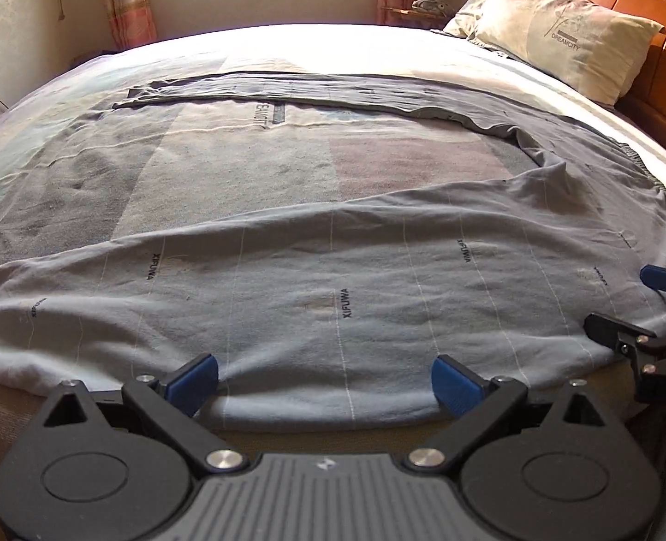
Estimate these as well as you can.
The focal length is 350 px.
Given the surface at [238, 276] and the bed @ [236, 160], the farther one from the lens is the bed @ [236, 160].
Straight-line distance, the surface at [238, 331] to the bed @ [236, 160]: 17.6cm.
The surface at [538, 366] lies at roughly 15.3cm from the camera.
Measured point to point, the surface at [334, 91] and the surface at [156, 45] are 117.0cm apart.
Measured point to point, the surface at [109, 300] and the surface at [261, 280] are 9.4cm apart.
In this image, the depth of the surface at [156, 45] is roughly 105.0cm.
